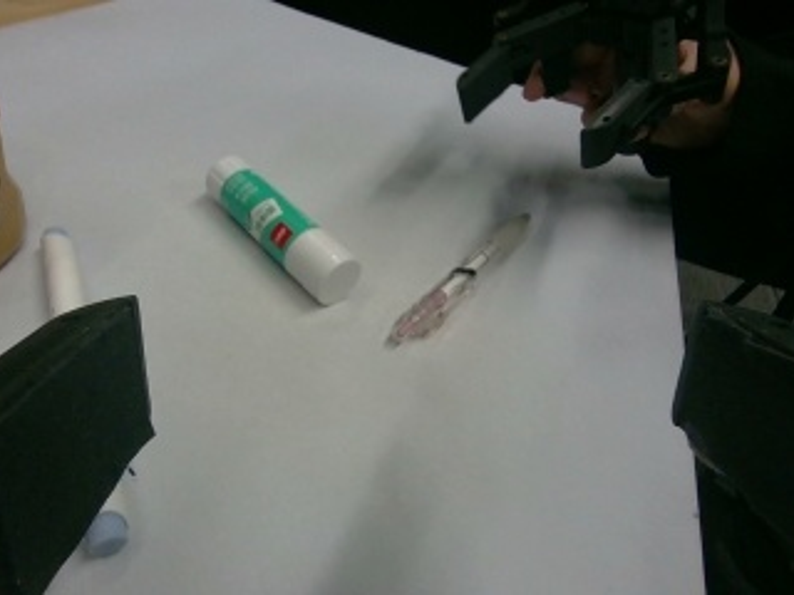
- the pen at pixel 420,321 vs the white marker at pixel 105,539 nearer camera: the white marker
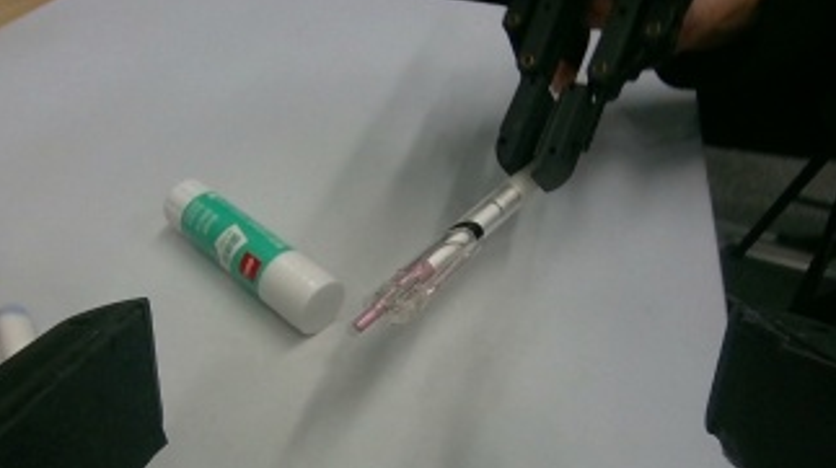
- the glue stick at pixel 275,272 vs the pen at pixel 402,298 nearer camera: the pen
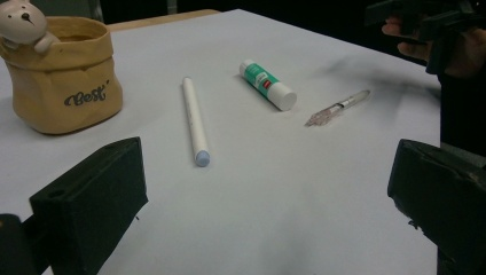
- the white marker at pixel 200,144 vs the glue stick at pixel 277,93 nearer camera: the white marker
